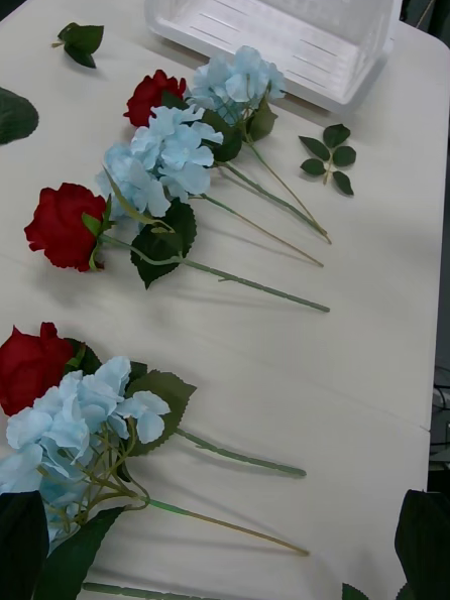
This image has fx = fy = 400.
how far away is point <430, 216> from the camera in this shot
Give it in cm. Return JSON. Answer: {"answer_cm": 61.2}
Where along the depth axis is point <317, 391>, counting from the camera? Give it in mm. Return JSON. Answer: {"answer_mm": 434}
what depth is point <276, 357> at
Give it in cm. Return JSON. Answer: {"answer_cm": 44.2}
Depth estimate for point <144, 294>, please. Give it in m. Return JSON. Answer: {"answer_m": 0.438}
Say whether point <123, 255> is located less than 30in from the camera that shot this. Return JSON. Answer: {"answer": true}
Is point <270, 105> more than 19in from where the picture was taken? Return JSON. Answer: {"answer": true}
